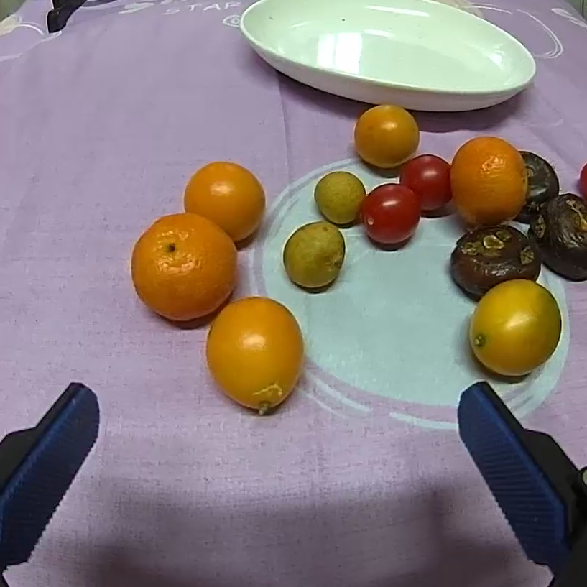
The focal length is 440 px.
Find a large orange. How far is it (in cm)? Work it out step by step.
Pixel: (183, 261)
Opposite edges: (183, 213), (183, 320)
Apparent size = 320 - 213 = 107 px
Actual size: about 4.3 cm
Distance = focal length * actual size / apparent size = 440 * 4.3 / 107 = 17.7 cm
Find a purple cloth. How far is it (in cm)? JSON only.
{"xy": [319, 567], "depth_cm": 11.8}
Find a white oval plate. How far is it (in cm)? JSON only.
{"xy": [363, 44], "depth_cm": 36.9}
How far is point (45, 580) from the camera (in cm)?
10.8
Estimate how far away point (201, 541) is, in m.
0.124
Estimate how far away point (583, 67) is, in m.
0.368
